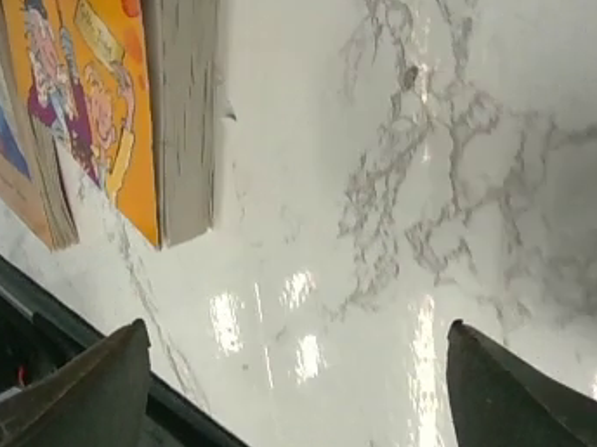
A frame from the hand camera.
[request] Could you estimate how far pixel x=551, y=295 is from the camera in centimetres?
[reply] 15.3
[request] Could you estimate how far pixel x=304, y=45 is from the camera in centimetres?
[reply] 18.3
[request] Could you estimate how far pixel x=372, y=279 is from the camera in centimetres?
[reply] 19.8
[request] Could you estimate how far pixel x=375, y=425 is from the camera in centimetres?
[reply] 22.5
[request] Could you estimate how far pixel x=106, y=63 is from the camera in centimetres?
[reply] 22.2
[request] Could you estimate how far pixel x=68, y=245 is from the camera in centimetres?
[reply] 36.7
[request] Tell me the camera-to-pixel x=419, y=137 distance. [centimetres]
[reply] 16.5
